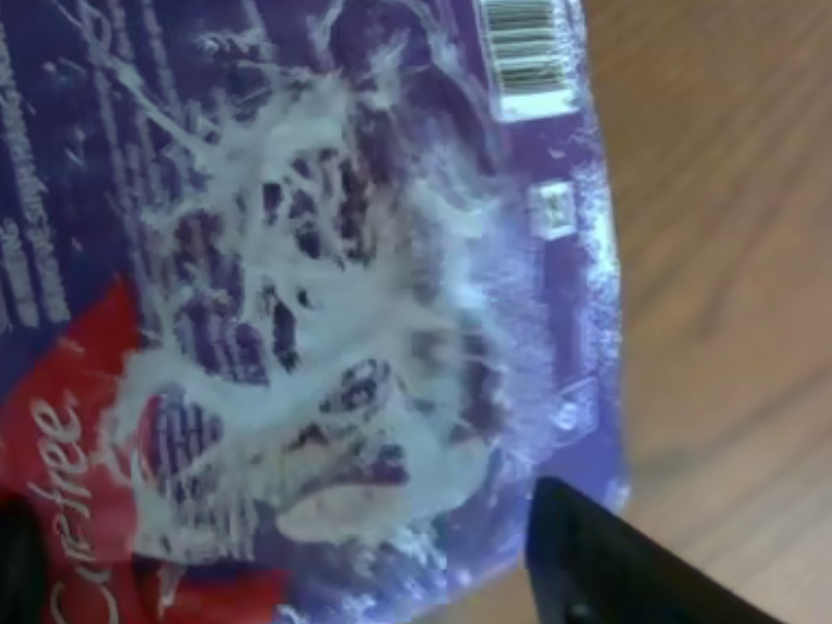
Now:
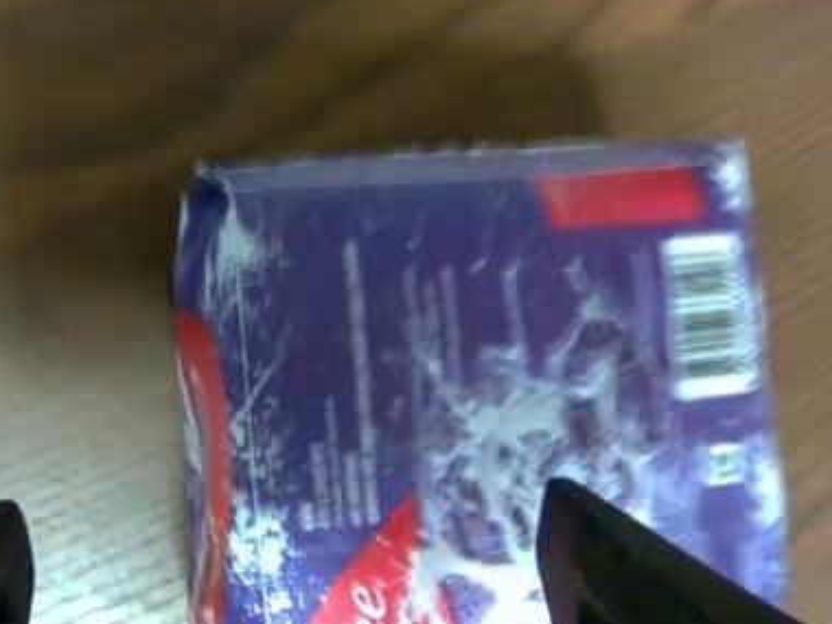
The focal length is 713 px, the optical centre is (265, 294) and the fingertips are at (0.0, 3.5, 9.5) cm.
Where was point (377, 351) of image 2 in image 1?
[29, 58]
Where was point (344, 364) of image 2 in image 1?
out of view
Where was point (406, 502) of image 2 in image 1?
[114, 289]
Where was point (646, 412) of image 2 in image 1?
[465, 133]
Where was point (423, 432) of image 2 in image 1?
[127, 181]
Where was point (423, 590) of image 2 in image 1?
[136, 404]
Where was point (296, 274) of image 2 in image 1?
out of view
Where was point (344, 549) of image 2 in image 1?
[14, 361]
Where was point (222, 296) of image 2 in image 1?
out of view
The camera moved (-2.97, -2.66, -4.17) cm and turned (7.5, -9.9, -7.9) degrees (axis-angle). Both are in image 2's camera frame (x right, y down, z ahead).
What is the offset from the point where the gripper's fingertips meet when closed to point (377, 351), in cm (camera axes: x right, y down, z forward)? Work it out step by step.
Match in image 1: (29, 58)
Lens distortion: small
Corrected for the turn = (29, 58) rotated by (-7.5, 9.9, 7.9) degrees = (191, 145)
Disparity in y = 145 - 351 = -206 px
Pixels from centre = 145 - 294 = -149 px
Depth = (focal length × move down - pixels from centre × move ahead) / disparity = (713 × (-2.66) - (-149) × (-4.17)) / (-206) = (-1896.58 - 621.33) / (-206) = -2517.91 / (-206) = 12.2 cm
Right of the camera = (x - centre x) × depth / focal length = (377 - 265) × 12.2 / 713 = 1.9 cm
Down from the camera = (y - centre y) × depth / focal length = (351 - 294) × 12.2 / 713 = 1.0 cm
From the fingertips = (right, down, depth) - fingertips = (1.9, 1.0, 12.2) - (0.0, 3.5, 9.5) = (1.9, -2.5, 2.7) cm
Would closing now pinch that exact spot? no
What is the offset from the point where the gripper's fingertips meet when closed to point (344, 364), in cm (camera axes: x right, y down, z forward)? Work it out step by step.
Match in image 1: out of view, so can't triangulate
Depth by eye ≈ 12.3 cm
Right of the camera = (x - centre x) × depth / focal length = (344 - 265) × 12.3 / 713 = 1.4 cm
Down from the camera = (y - centre y) × depth / focal length = (364 - 294) × 12.3 / 713 = 1.2 cm
From the fingertips = (right, down, depth) - fingertips = (1.4, 1.2, 12.3) - (0.0, 3.5, 9.5) = (1.4, -2.3, 2.8) cm
Would closing now pinch that exact spot? no
